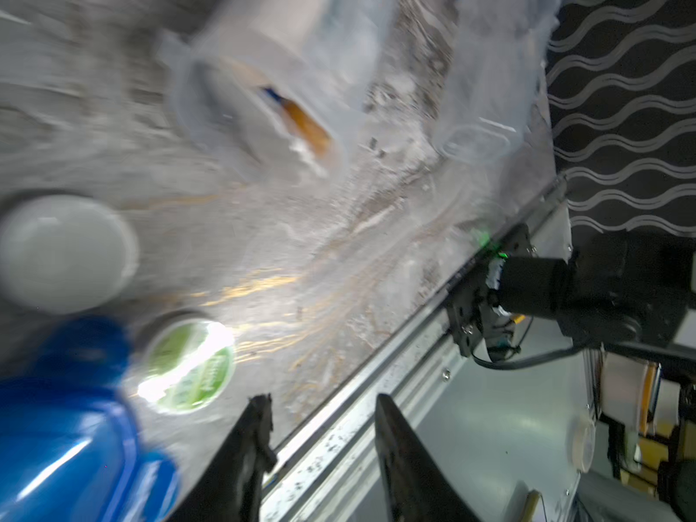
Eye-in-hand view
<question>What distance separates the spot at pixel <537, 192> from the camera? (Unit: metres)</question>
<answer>0.447m</answer>
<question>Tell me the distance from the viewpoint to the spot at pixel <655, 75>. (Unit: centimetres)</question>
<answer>41.7cm</answer>
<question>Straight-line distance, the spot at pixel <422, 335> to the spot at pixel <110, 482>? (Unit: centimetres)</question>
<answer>24.0cm</answer>
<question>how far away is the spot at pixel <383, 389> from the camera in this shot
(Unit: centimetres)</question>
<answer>25.7cm</answer>
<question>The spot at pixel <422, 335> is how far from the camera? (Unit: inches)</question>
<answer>11.3in</answer>
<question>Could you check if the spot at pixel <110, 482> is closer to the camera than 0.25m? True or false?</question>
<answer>true</answer>
